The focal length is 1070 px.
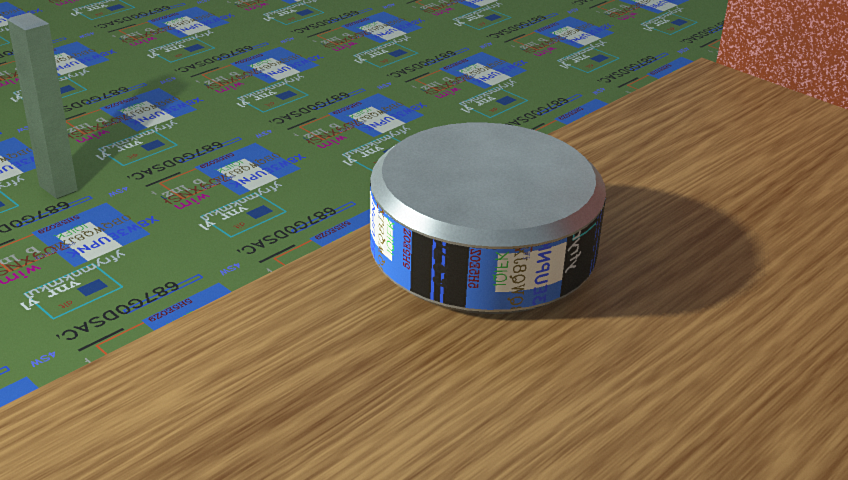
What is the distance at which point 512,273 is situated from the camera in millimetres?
360

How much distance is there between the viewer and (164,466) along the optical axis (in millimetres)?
309

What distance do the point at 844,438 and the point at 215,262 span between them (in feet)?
4.554

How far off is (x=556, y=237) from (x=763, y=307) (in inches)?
3.30

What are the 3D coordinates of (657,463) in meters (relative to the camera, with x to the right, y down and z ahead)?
(0.069, 0.066, 0.316)

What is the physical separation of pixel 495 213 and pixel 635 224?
8.7 centimetres

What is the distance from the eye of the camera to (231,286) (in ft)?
5.221

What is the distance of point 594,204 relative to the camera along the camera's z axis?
1.226 ft

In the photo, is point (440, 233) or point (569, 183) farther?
point (569, 183)

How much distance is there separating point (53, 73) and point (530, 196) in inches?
57.50

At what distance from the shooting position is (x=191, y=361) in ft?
1.143

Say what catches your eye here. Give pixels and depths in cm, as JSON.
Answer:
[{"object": "can", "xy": [486, 217], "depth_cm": 36.1}]

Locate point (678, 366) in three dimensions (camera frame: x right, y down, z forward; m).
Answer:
(0.084, 0.042, 0.354)

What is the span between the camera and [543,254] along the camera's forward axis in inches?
14.16

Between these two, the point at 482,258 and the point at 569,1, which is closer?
the point at 482,258

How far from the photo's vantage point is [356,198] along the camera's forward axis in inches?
71.29

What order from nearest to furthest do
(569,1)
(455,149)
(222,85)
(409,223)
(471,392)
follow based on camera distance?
1. (471,392)
2. (409,223)
3. (455,149)
4. (222,85)
5. (569,1)

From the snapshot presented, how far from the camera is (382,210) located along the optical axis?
14.66 inches
